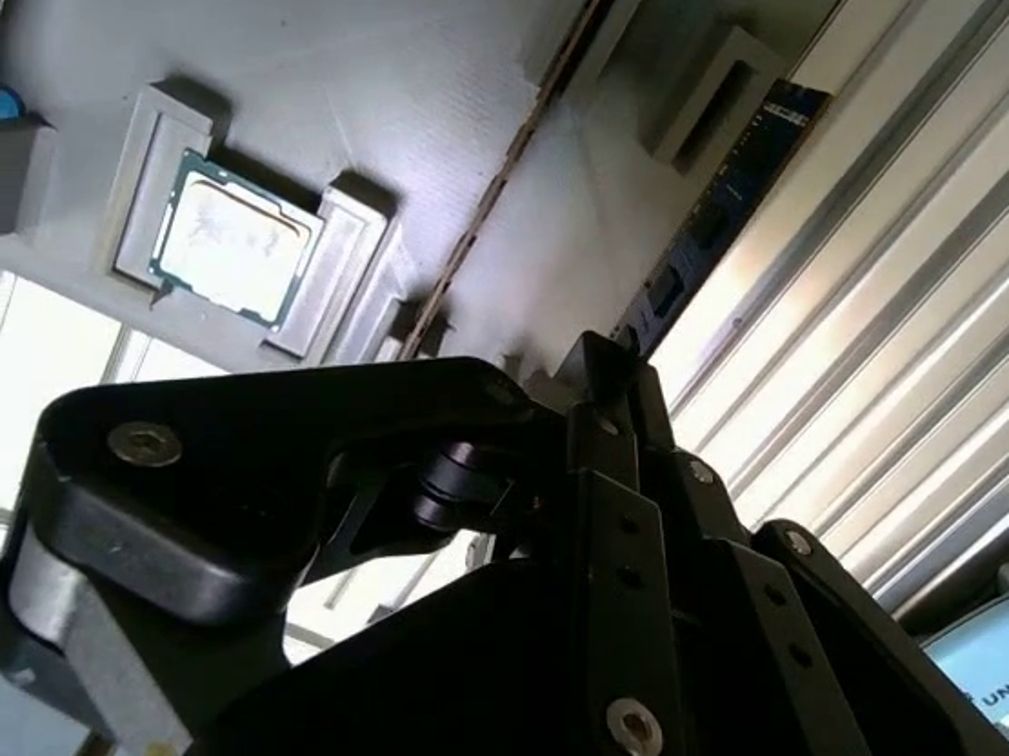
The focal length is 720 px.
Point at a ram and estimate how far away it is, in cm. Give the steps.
Pixel: (726, 195)
Edges: (634, 346), (804, 87)
Size in pixels = sqrt((804 - 634)^2 + (346 - 87)^2) = 310 px
Physical size: about 5.7 cm
Distance from the camera = focal length * physical size / size in pixels = 720 * 5.7 / 310 = 13.2 cm
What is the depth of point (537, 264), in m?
0.210
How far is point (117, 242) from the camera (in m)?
0.190
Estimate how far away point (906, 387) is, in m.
0.241
